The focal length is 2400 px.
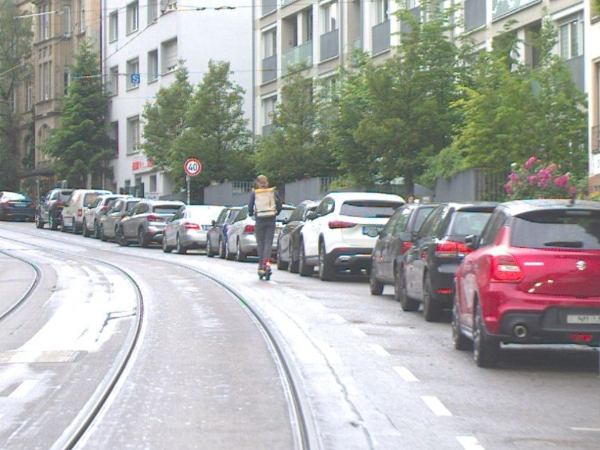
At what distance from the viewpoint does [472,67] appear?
6469cm

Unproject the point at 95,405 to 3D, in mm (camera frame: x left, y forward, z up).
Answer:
(1495, 17492, -1304)

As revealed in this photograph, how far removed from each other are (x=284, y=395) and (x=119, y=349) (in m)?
5.73

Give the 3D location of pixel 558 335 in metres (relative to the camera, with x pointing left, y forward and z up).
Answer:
(-2.23, 20.85, -0.95)

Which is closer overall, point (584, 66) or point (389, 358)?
point (389, 358)

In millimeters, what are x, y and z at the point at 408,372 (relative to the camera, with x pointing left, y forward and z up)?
(-925, 20624, -1254)

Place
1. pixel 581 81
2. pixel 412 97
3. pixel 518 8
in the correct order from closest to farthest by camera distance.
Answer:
pixel 581 81 < pixel 412 97 < pixel 518 8

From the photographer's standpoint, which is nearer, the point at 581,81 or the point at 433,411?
the point at 433,411

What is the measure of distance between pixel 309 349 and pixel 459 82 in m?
41.6

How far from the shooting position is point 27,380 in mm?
19845

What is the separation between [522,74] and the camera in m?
57.9

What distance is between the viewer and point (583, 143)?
58.0 m

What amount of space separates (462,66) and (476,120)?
58.5 inches

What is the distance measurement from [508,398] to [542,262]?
2754 millimetres

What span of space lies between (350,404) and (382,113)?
49192 millimetres

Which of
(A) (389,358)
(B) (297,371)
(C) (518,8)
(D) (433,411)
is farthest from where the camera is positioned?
(C) (518,8)

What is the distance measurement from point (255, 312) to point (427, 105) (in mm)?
34467

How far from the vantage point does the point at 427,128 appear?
63.5 meters

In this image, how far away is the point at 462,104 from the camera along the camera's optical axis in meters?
65.1

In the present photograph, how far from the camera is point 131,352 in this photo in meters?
23.2

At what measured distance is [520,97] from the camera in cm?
5919

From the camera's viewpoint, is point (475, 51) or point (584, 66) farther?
point (475, 51)

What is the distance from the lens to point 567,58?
191 feet
